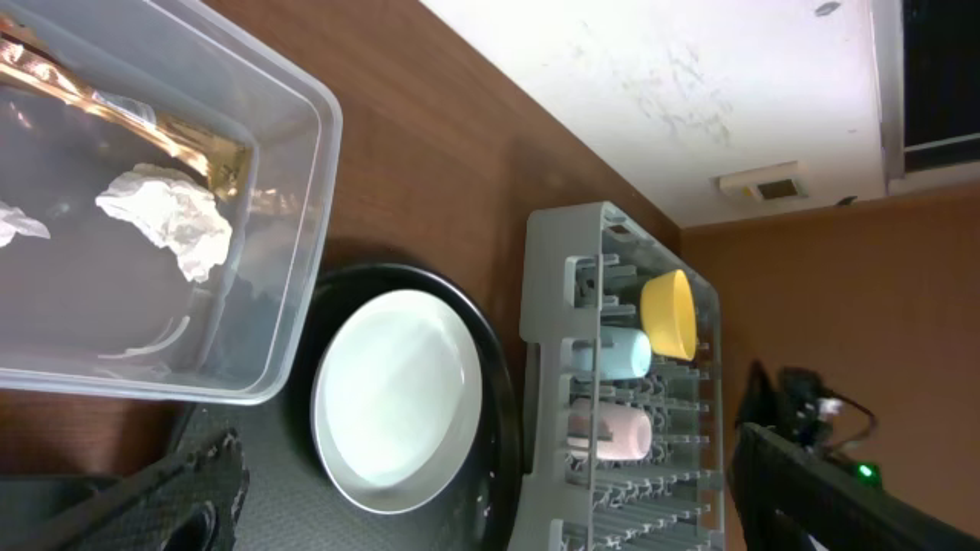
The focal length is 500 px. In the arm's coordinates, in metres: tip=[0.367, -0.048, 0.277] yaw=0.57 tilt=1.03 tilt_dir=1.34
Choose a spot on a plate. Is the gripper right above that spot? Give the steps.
Plate: at (395, 384)
Where the gripper would land: (147, 399)
Gap right in the image ≈ 0.219 m
Gap up in the image ≈ 0.000 m
Image right, in the arm's axes = (cos(yaw), sin(yaw)) = (cos(0.57), sin(0.57)) = (0.842, 0.540)
Image up, in the arm's axes = (-sin(yaw), cos(yaw)) = (-0.540, 0.842)
Move = gap right * image right + gap up * image up = 0.219 * (0.842, 0.540) + 0.000 * (-0.540, 0.842) = (0.184, 0.118) m
Goal = tip + move = (0.367, -0.048) + (0.184, 0.118) = (0.551, 0.070) m
Length of the move = sqrt(0.184^2 + 0.118^2) = 0.219 m
Lined up (within 0.02 m)? 0.219 >= 0.02, so no
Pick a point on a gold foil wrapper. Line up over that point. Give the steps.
Gold foil wrapper: at (216, 155)
Where the gripper would land: (147, 399)
Gap right in the image ≈ 0.038 m
Gap up in the image ≈ 0.147 m
Image right, in the arm's axes = (cos(yaw), sin(yaw)) = (cos(0.57), sin(0.57)) = (0.842, 0.540)
Image up, in the arm's axes = (-sin(yaw), cos(yaw)) = (-0.540, 0.842)
Move = gap right * image right + gap up * image up = 0.038 * (0.842, 0.540) + 0.147 * (-0.540, 0.842) = (-0.047, 0.144) m
Goal = tip + move = (0.367, -0.048) + (-0.047, 0.144) = (0.320, 0.096) m
Length of the move = sqrt((-0.047)^2 + 0.144^2) = 0.151 m
Lined up before moving (within 0.02 m)? 0.151 >= 0.02, so no
